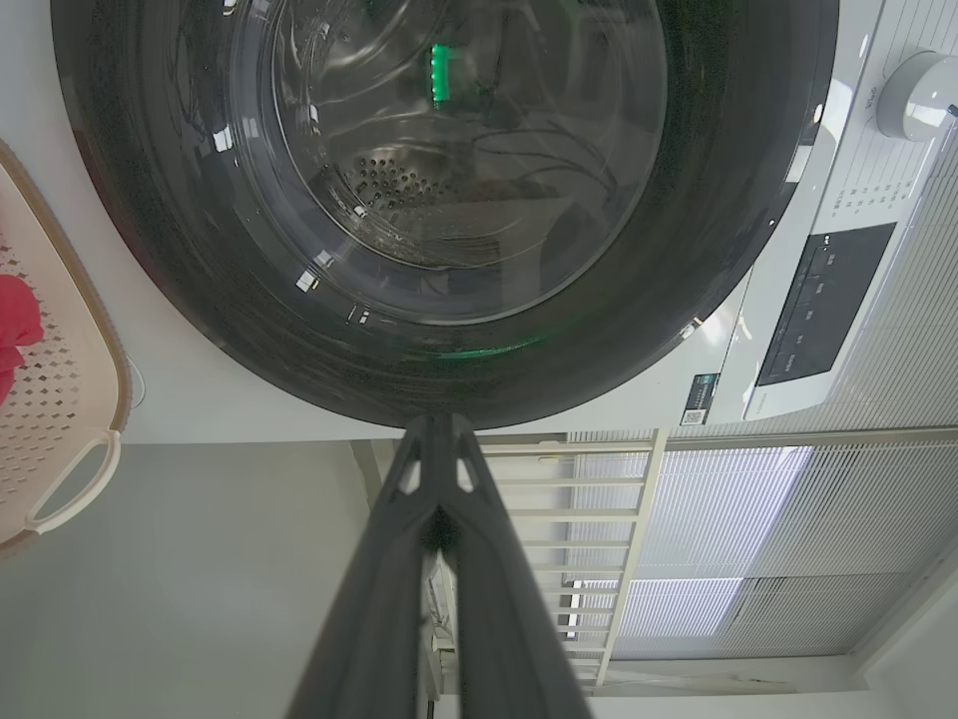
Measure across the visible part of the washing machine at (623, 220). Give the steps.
Real span: about 62.8 cm
Opposite edges: (113, 220), (906, 220)
Span in the image = 906 - 113 = 793 px
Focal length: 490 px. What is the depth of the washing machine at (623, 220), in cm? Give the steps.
Depth = focal length * real span / span in the image = 490 * 62.8 / 793 = 38.8 cm
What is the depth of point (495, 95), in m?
0.39
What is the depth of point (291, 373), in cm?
43.7
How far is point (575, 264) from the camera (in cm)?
40.6
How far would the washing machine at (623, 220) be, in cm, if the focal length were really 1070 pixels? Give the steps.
Depth = focal length * real span / span in the image = 1070 * 62.8 / 793 = 84.7 cm
